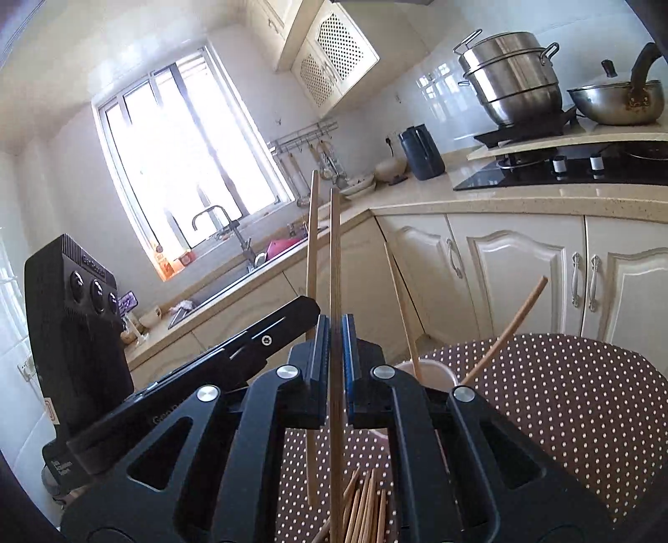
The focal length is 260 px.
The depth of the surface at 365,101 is 54.9 inches.
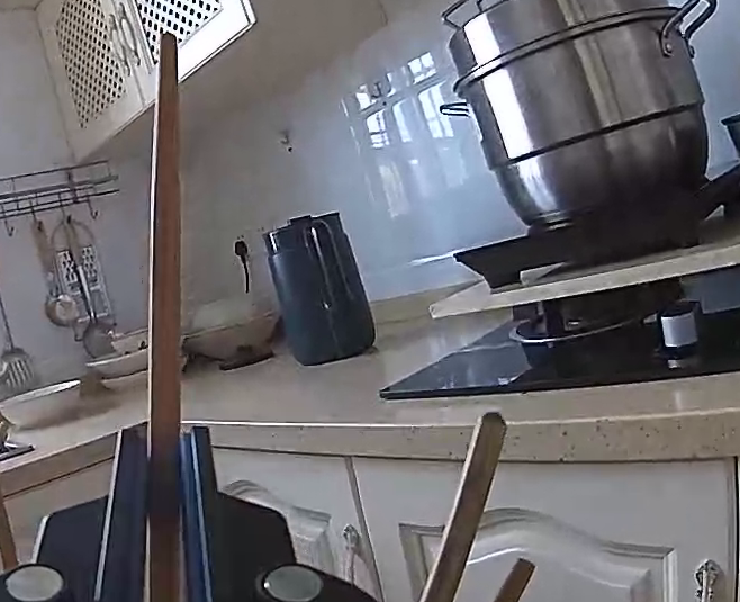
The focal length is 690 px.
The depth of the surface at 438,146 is 48.9 inches.
